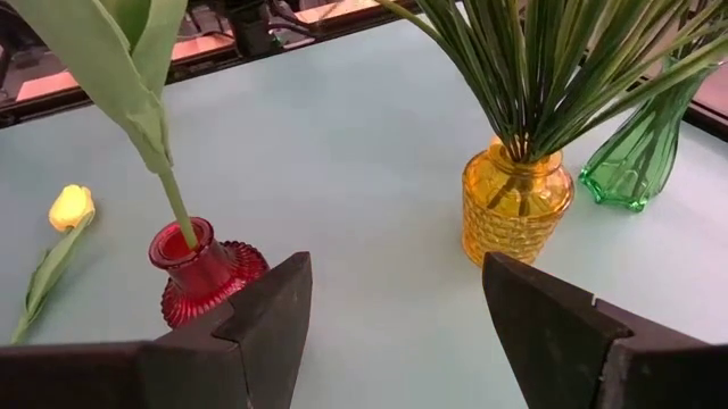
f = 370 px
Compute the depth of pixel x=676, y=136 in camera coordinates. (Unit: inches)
Its depth is about 10.9 in.
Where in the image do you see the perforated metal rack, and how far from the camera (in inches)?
I can't answer that: there isn't a perforated metal rack in the photo.
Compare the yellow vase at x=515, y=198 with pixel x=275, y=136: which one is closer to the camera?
The yellow vase at x=515, y=198 sits closer.
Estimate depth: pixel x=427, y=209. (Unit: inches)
It's 13.3 in away.
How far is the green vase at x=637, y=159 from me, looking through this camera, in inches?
I'd say 11.4 in.
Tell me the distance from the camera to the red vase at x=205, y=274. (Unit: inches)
Maybe 6.8 in.
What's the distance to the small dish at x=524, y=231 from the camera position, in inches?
This image doesn't seem to have a small dish in it.
